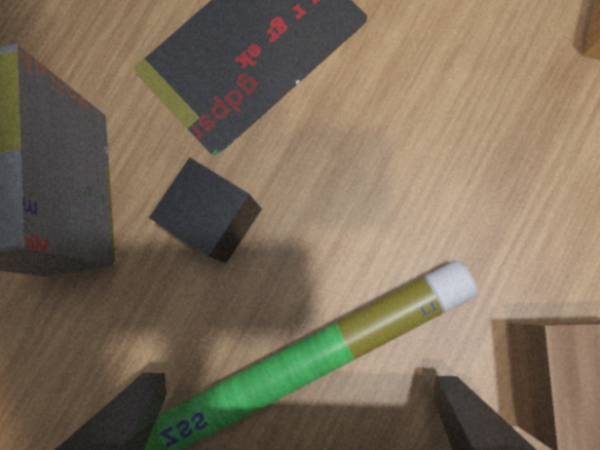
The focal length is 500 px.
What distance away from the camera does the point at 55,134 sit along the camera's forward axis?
0.556 ft

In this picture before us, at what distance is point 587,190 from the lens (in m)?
0.186

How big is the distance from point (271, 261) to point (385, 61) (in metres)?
0.093

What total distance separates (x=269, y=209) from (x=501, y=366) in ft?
0.338

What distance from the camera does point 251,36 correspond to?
0.689 feet

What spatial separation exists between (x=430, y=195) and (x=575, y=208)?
0.175 feet

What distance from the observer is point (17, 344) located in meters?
0.198

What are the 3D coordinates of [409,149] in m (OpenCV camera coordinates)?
(0.043, -0.029, 0.196)

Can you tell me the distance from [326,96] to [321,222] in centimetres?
5.2

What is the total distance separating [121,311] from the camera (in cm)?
19.6

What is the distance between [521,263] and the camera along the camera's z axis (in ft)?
0.604

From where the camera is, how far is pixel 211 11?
214 millimetres

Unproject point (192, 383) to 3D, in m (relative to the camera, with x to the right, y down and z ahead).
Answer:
(-0.040, 0.059, 0.189)

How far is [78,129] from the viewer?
18.5 cm
